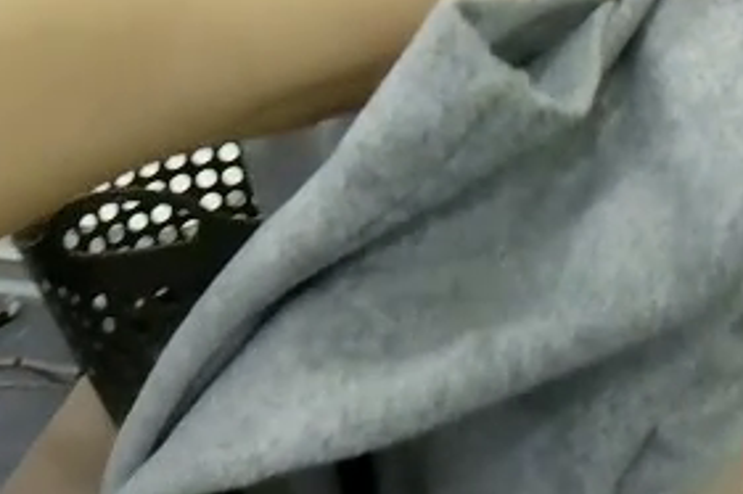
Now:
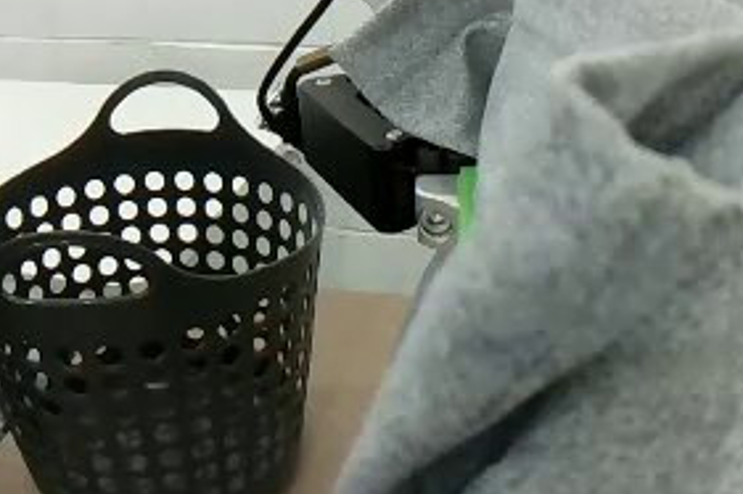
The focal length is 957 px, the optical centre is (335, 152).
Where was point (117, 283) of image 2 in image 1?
[171, 229]
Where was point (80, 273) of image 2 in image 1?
[136, 222]
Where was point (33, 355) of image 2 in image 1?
[99, 301]
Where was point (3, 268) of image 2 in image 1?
[65, 224]
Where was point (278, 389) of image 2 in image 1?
hidden
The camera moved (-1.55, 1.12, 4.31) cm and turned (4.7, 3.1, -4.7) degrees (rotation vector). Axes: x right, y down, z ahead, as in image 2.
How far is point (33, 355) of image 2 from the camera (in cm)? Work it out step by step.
Same point in image 1: (99, 301)
Lens distortion: too large to triangulate
Depth by eye ≈ 49.6 cm
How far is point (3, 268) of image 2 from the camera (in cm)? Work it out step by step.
Same point in image 1: (65, 224)
Lens distortion: too large to triangulate
Depth by eye ≈ 52.5 cm
